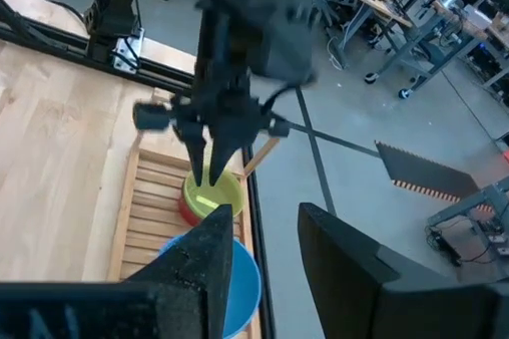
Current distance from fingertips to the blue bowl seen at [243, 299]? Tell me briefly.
I'd put it at 14.6 in.

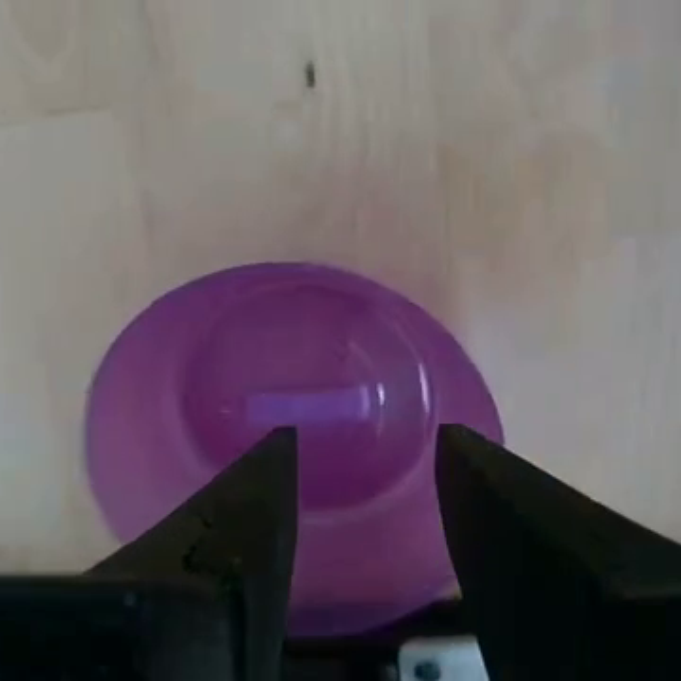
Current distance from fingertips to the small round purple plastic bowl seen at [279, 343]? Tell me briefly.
I'd put it at 3.5 in.

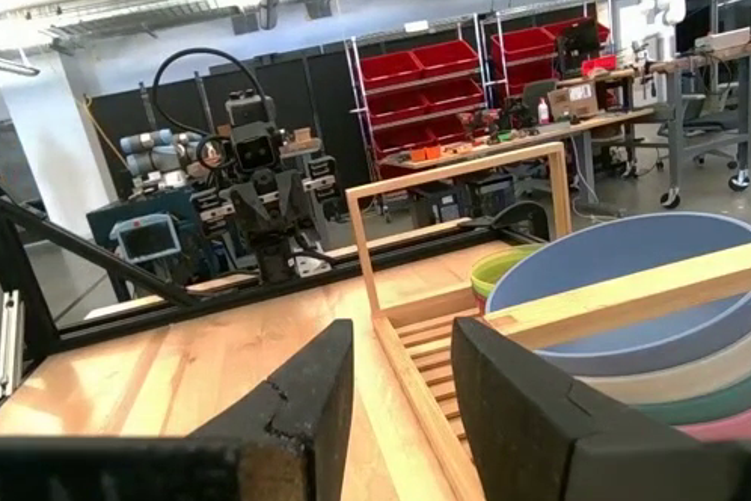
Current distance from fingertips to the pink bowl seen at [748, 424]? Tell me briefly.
I'd put it at 8.7 in.

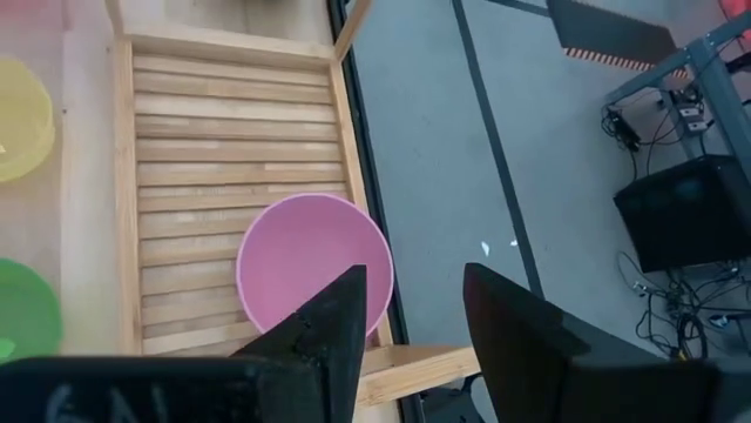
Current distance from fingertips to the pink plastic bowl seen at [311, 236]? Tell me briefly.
I'd put it at 11.9 in.

